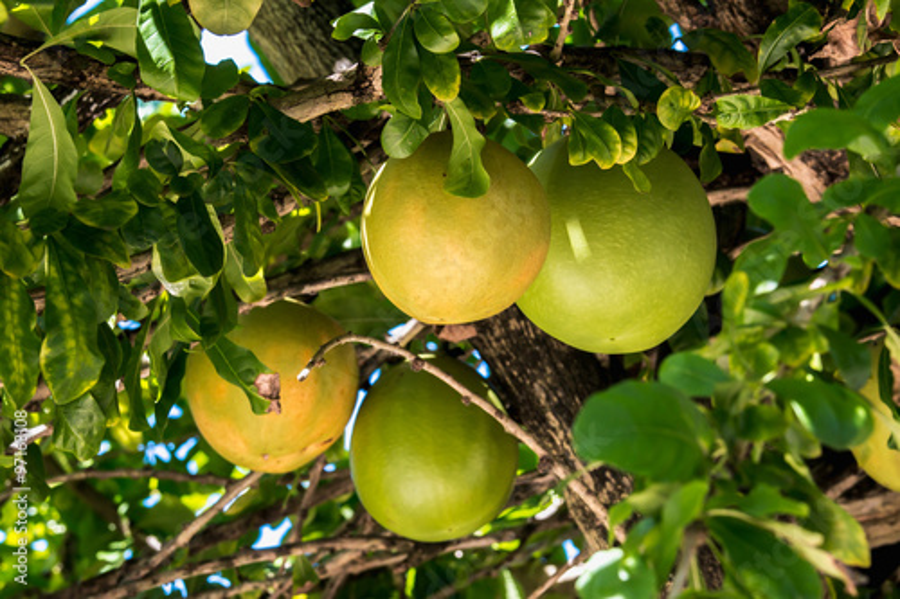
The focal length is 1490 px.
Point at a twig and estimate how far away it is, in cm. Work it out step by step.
Position in the image: (477, 402)
Edge pixels: (337, 337), (621, 531)
Span in the image = √((621 − 337)² + (531 − 337)²) = 344 px
True span ≈ 33.3 cm
Depth = focal length × true span ÷ span in the image = 1490 × 33.3 ÷ 344 = 144.2 cm
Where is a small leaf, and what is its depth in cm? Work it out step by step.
Position in the image: (69, 328)
Edge pixels: (58, 241), (72, 400)
Span in the image = √((72 − 58)² + (400 − 241)²) = 160 px
True span ≈ 11.9 cm
Depth = focal length × true span ÷ span in the image = 1490 × 11.9 ÷ 160 = 110.8 cm
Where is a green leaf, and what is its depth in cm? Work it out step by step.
Position in the image: (47, 166)
Edge pixels: (36, 78), (47, 232)
Span in the image = √((47 − 36)² + (232 − 78)²) = 154 px
True span ≈ 12.0 cm
Depth = focal length × true span ÷ span in the image = 1490 × 12.0 ÷ 154 = 116.1 cm
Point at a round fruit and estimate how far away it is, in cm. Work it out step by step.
Position in the image: (621, 254)
Edge pixels: (589, 349), (663, 150)
Span in the image = √((663 − 589)² + (349 − 150)²) = 212 px
True span ≈ 18.6 cm
Depth = focal length × true span ÷ span in the image = 1490 × 18.6 ÷ 212 = 130.7 cm
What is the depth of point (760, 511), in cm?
82.9
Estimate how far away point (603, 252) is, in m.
1.288
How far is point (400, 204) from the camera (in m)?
1.205
